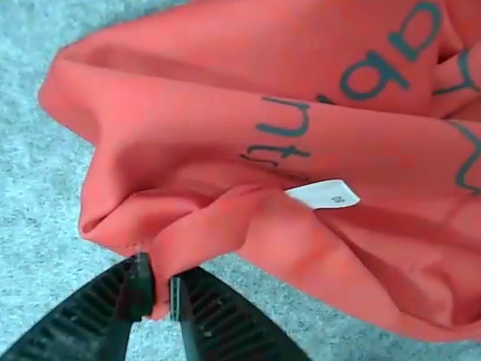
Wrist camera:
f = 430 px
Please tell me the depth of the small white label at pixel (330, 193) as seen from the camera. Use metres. Roughly 0.132 metres.
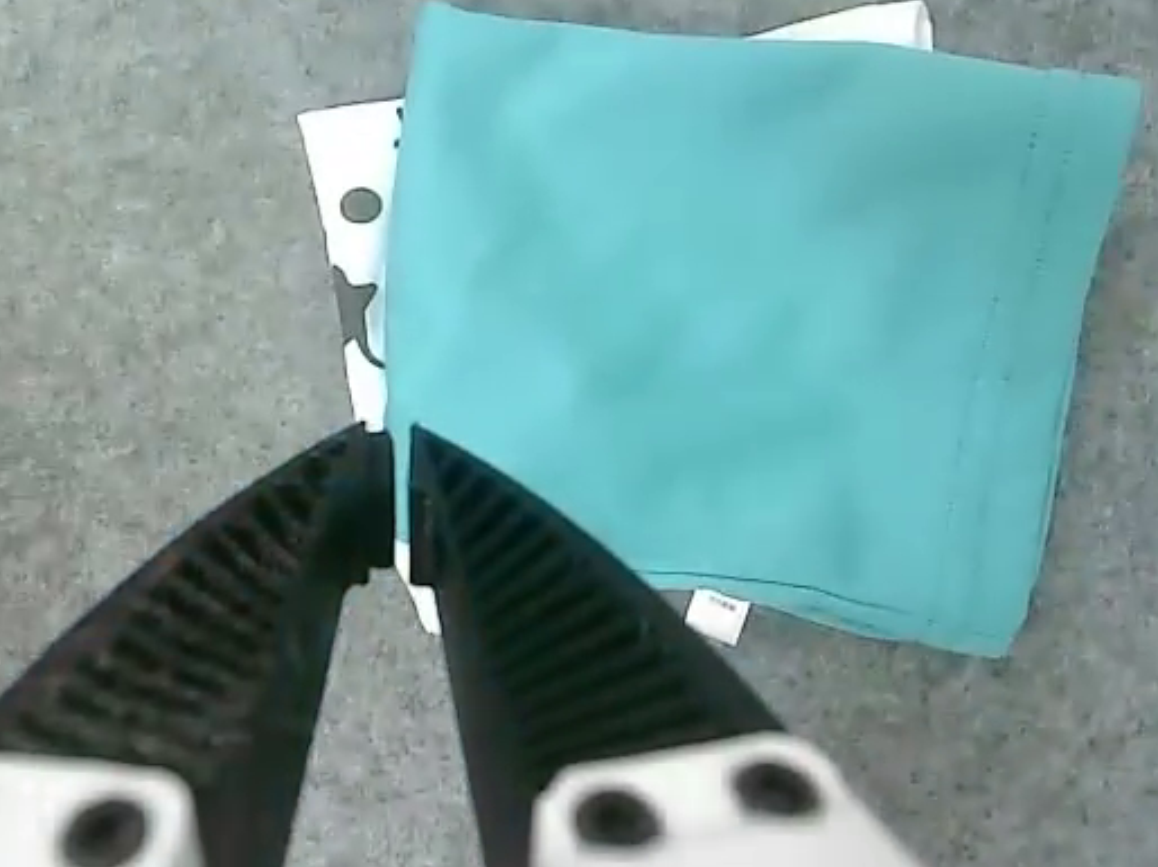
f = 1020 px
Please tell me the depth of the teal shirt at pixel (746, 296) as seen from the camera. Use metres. Roughly 0.256 metres.
